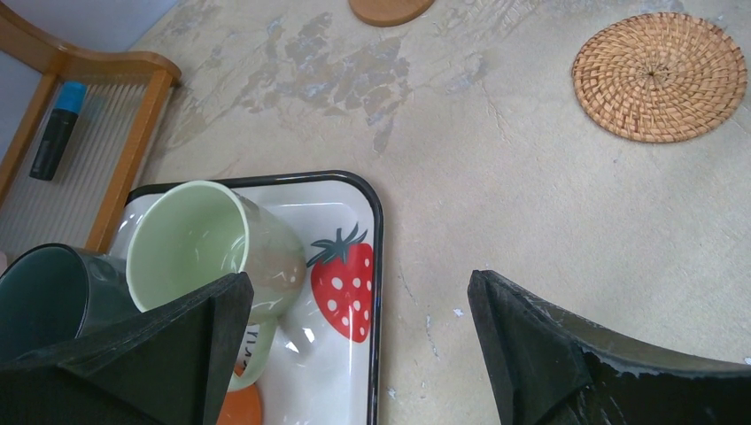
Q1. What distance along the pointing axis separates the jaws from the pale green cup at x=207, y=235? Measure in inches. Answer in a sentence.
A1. Depth-wise, along the approach, the pale green cup at x=207, y=235 lies in front of the fingers by 3.8 inches.

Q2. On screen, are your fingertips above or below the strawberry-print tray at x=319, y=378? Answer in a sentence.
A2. The fingertips appear above the strawberry-print tray at x=319, y=378 in the image.

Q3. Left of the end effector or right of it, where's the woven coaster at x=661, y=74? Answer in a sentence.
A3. To bring the tool in line with the woven coaster at x=661, y=74, nudge it right.

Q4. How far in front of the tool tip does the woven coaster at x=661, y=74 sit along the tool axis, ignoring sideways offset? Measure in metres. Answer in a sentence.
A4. The remaining forward travel before the fingers are even with the woven coaster at x=661, y=74 is 0.174 metres.

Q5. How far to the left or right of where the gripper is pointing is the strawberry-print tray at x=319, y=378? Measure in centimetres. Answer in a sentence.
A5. The off-center distance of the strawberry-print tray at x=319, y=378 from the gripper centerline is 3.6 centimetres to the left.

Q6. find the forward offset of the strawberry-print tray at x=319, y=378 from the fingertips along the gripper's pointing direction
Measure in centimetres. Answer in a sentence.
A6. The forward offset of the strawberry-print tray at x=319, y=378 from the gripper's fingertips along the gripper's pointing direction is 1.5 centimetres.

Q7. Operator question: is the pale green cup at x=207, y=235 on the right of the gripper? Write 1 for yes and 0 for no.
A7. 0

